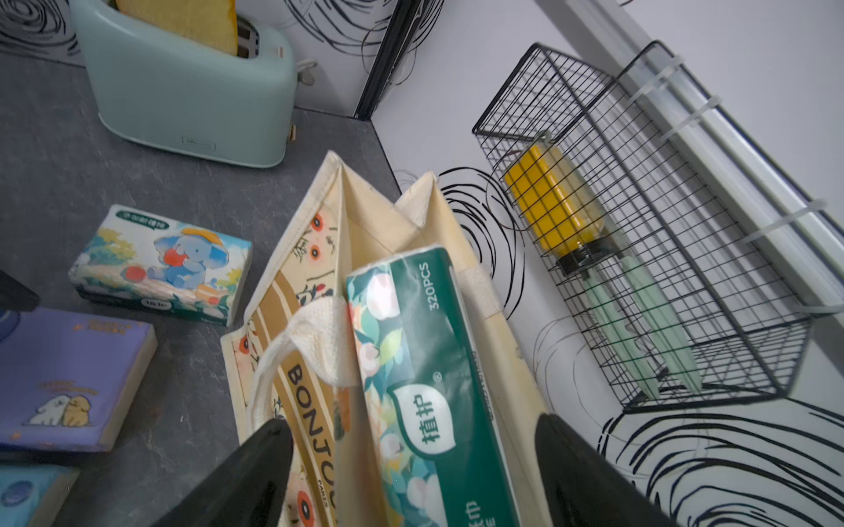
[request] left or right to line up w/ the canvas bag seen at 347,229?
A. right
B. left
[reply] B
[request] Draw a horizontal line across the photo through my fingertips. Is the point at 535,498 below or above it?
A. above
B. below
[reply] B
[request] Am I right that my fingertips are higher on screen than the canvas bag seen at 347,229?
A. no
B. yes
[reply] A
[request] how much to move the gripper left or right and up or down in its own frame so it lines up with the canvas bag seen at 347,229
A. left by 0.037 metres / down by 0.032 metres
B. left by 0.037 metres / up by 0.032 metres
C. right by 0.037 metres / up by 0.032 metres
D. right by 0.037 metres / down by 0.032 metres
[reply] B
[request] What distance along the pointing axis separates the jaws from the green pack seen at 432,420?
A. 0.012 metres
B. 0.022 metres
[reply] B
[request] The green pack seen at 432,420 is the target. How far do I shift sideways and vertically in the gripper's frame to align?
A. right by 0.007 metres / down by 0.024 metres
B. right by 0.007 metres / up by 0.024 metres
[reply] A
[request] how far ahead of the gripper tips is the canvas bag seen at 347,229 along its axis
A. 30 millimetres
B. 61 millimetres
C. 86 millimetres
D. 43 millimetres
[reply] C
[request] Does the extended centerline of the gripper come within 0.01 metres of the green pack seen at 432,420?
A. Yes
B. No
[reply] B
